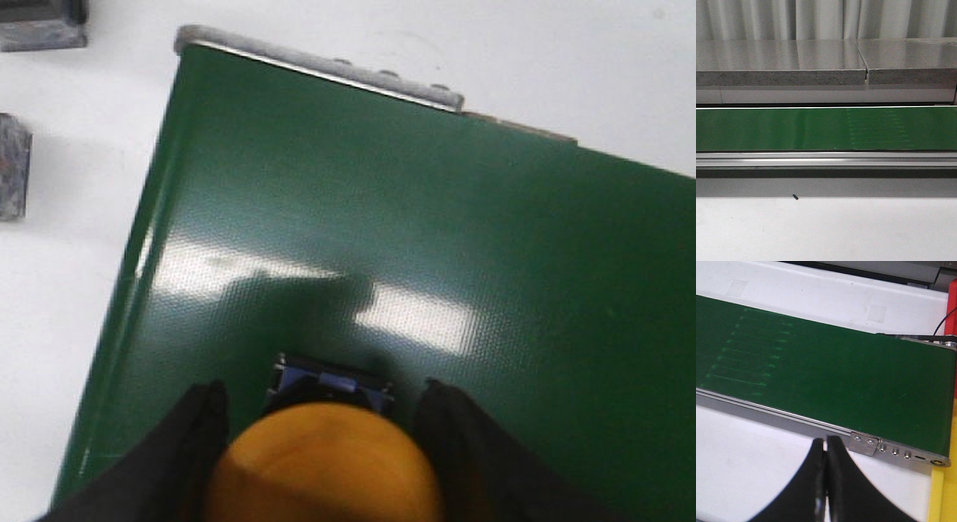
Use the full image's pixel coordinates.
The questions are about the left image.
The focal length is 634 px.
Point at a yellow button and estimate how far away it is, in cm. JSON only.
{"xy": [321, 514], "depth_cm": 9.6}
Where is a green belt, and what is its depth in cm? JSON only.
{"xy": [489, 260], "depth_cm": 17.0}
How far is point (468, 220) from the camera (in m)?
0.170
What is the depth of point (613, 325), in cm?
16.9
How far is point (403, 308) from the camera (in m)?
0.169
